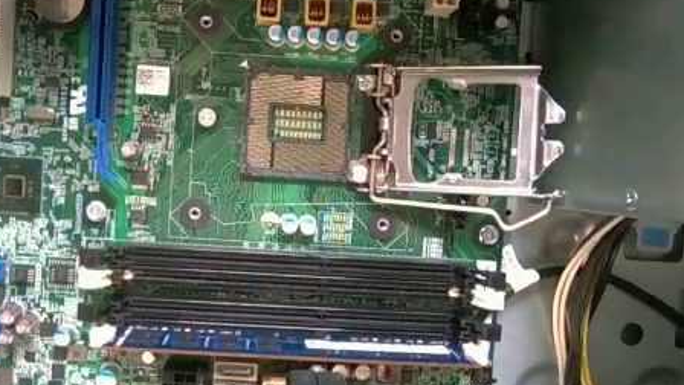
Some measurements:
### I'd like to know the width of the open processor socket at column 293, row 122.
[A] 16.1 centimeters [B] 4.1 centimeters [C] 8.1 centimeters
B

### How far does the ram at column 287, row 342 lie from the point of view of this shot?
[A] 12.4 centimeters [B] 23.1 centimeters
B

